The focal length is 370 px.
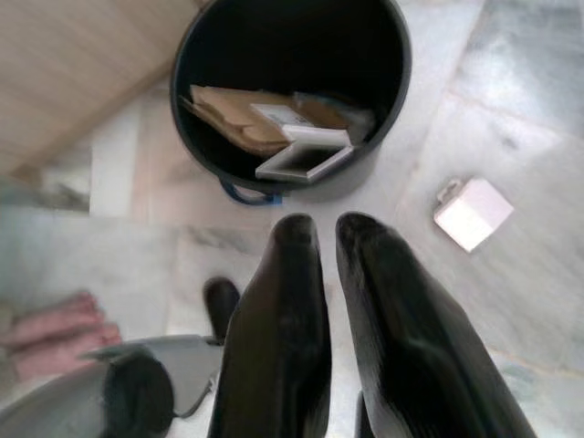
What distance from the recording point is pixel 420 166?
659 millimetres

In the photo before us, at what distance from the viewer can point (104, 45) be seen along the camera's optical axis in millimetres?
615

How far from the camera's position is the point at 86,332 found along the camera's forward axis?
2.513 feet

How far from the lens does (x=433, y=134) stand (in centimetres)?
66.1

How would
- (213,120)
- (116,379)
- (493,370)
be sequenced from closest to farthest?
1. (493,370)
2. (116,379)
3. (213,120)

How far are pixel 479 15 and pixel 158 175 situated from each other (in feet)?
2.286

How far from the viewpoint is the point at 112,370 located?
1.025 ft

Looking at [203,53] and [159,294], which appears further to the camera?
[159,294]

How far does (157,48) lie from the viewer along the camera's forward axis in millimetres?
674

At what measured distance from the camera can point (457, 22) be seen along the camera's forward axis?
2.223 ft

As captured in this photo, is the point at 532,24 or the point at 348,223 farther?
the point at 532,24

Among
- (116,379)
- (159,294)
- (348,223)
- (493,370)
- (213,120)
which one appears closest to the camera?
(493,370)

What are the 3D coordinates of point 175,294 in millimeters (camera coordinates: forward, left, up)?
(745, 231, -151)

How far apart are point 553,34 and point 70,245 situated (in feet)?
3.432

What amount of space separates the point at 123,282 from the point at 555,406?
80.4cm

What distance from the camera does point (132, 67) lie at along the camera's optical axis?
690mm

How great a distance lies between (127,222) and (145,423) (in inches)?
21.48

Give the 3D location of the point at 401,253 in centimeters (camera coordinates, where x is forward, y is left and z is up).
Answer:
(7.0, -2.1, -0.7)

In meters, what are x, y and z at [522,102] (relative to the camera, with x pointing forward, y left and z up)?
(0.637, -0.400, 0.202)

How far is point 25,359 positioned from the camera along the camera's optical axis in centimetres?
73.5

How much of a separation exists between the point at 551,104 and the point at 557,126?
40 mm

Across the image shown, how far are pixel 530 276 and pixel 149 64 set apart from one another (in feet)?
2.526

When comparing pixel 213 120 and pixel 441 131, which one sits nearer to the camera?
pixel 213 120
